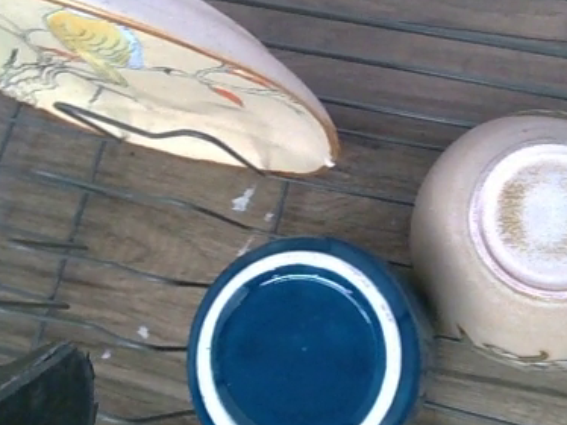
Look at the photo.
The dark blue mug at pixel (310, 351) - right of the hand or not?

No.

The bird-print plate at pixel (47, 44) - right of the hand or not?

No.

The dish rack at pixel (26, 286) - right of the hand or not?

No.

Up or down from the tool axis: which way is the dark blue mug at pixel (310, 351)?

down

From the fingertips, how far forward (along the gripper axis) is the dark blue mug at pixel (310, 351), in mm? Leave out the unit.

81

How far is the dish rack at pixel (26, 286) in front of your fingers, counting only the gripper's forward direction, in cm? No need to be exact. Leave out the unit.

19

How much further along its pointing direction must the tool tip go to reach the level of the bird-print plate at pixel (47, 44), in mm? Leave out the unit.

181

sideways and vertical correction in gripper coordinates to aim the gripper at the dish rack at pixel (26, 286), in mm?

left by 190 / down by 128

